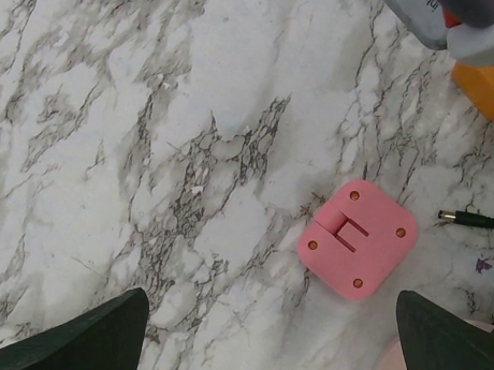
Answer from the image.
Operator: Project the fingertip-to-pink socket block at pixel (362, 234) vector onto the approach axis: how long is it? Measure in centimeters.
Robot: 9.0
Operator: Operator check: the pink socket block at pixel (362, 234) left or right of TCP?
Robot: right
